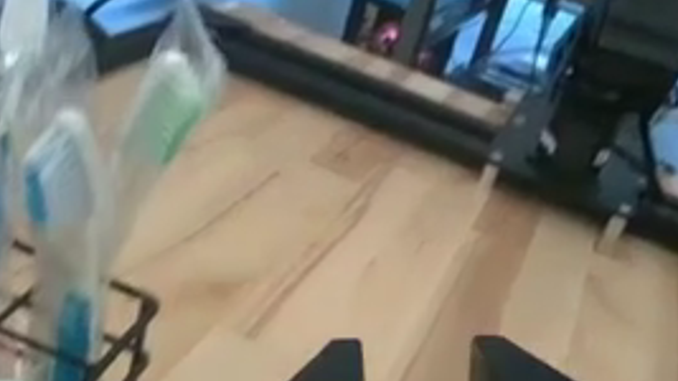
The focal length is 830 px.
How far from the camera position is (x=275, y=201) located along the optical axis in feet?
1.809

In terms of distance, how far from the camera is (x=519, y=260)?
56.9 cm

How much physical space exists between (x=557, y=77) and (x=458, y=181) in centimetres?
11.7

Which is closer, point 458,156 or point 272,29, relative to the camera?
point 458,156

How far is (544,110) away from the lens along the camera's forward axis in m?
0.765

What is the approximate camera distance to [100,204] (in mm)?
193

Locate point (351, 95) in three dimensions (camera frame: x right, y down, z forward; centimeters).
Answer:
(1.1, -8.3, 72.3)

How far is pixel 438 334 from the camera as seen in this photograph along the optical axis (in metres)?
0.468

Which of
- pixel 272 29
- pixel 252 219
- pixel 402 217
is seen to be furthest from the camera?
pixel 272 29

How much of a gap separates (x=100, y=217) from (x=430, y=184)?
18.08 inches

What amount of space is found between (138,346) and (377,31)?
2409 millimetres

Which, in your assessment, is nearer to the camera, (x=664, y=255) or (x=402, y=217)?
(x=402, y=217)

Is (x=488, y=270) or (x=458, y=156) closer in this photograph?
(x=488, y=270)

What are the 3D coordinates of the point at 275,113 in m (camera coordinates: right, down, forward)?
(-0.052, -0.064, 0.683)

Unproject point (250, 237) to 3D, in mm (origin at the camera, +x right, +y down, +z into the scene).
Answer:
(-54, 29, 504)

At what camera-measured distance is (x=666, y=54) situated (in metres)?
0.591

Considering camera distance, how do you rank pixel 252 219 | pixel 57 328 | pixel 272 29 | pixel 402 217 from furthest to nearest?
pixel 272 29 > pixel 402 217 > pixel 252 219 > pixel 57 328

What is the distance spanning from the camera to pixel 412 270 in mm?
520

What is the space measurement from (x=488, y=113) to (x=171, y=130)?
614 millimetres

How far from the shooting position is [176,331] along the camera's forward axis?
41.2 cm

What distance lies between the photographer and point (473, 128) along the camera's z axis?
2.364 ft

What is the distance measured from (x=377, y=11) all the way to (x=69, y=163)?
2.511 metres

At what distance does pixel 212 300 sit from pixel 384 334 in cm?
9.7
